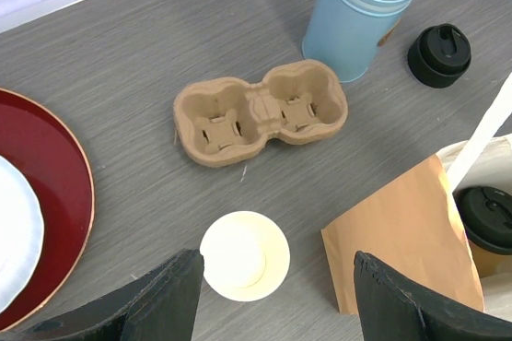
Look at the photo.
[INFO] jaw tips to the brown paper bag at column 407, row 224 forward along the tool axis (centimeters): 8.2
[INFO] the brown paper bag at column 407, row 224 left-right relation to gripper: right
